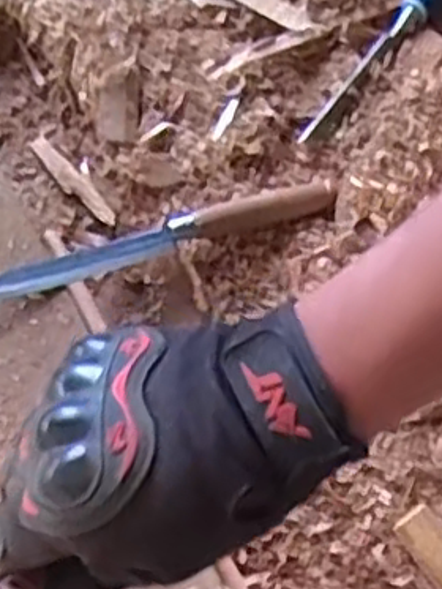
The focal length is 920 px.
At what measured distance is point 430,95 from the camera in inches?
23.05

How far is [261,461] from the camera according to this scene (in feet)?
1.05

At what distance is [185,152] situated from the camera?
56.4 centimetres

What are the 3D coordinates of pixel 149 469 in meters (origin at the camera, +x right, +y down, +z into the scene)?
(-0.025, 0.061, 0.317)

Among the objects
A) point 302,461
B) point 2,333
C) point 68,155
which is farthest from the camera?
point 68,155

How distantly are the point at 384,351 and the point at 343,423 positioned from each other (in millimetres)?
29

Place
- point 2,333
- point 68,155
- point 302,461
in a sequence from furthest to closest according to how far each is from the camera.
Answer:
point 68,155 > point 2,333 > point 302,461

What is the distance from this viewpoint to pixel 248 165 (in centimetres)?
56.9

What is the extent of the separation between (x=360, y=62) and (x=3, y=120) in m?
0.23

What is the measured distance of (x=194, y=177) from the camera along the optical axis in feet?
1.84

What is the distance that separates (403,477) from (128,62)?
29.8 centimetres

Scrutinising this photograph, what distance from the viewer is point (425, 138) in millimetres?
579

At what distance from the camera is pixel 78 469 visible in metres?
0.33

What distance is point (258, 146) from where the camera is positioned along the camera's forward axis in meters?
0.57

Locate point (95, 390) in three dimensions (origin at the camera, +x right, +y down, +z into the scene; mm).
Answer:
(-46, 36, 343)

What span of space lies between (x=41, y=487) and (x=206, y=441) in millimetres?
63

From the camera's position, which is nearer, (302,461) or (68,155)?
(302,461)

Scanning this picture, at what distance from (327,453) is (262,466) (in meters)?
0.02

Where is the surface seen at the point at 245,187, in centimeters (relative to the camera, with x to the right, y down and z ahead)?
(1.5, -6.5, 56.7)

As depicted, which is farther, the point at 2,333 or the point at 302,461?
the point at 2,333

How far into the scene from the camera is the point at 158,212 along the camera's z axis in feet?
1.84

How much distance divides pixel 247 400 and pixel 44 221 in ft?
0.94
